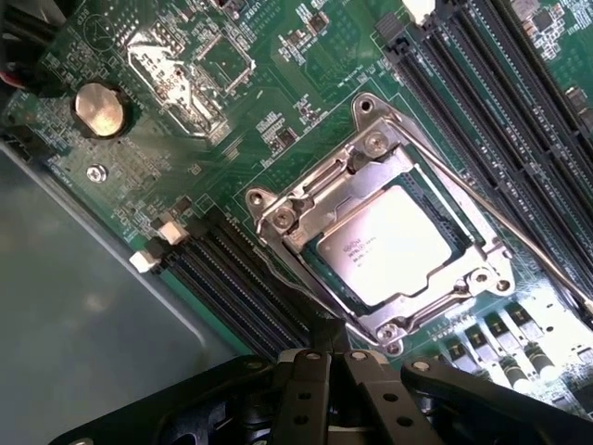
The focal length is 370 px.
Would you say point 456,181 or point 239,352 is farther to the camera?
point 239,352

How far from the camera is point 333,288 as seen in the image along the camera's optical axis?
160mm

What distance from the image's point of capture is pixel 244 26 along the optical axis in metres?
0.13

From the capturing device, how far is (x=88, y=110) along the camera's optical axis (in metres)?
0.14

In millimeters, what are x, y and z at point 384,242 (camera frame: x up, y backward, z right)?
(-6, -144, 35)

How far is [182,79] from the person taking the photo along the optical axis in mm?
137

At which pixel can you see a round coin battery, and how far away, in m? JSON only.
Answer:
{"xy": [97, 109], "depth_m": 0.140}

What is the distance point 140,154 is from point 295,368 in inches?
4.18

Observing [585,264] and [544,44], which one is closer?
[544,44]

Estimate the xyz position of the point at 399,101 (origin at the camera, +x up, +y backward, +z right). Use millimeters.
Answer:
(45, -131, 37)

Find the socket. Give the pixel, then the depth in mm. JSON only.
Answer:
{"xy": [436, 199], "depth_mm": 138}

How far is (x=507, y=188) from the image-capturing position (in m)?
0.14

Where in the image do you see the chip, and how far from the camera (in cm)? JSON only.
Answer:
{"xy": [387, 246], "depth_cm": 14.4}

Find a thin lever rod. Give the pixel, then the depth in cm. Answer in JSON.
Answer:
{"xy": [506, 222], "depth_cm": 13.9}

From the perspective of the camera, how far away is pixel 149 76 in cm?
13.8

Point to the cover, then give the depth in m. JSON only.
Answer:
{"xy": [320, 199], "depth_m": 0.142}

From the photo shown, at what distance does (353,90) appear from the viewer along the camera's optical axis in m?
0.13

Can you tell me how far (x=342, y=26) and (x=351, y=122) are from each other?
33mm

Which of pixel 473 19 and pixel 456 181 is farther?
pixel 456 181

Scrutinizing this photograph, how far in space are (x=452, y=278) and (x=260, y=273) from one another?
8.0 cm

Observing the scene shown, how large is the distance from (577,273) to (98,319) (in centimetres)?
19.4

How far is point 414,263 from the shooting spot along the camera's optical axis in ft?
0.48
